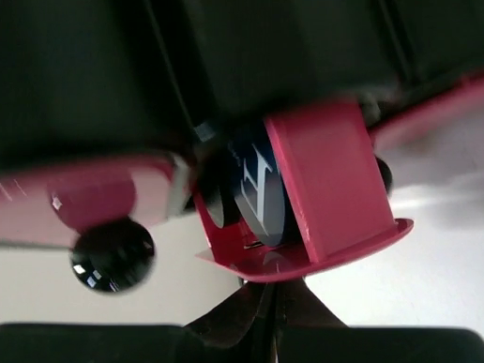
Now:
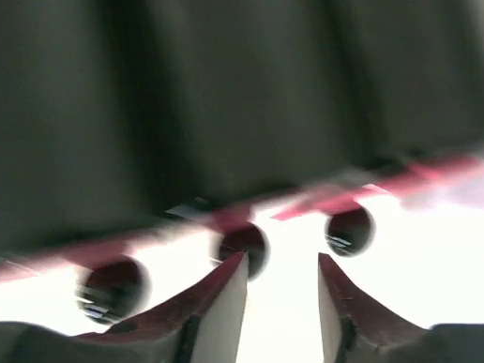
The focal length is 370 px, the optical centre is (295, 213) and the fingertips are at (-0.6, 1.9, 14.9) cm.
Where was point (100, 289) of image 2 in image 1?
[98, 254]
